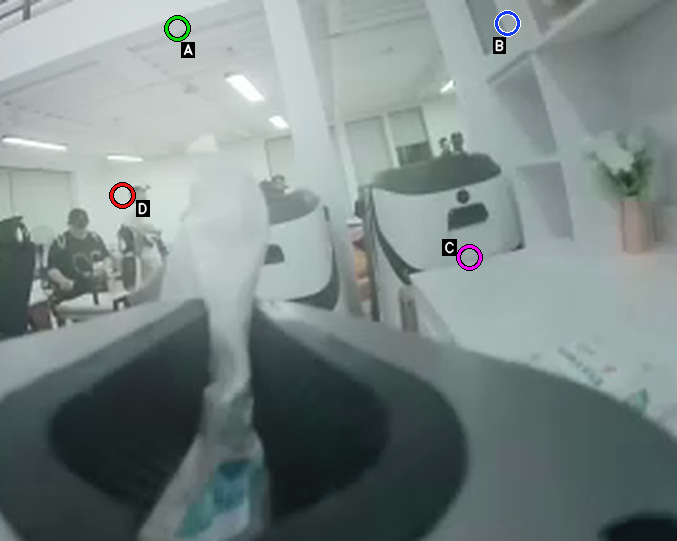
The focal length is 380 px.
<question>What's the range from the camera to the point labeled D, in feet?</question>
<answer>16.4 ft</answer>
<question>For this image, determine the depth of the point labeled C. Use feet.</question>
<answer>4.9 ft</answer>
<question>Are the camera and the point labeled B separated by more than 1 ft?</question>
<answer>yes</answer>
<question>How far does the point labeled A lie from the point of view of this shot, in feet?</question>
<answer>6.8 ft</answer>
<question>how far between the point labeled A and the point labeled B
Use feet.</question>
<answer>7.4 ft</answer>
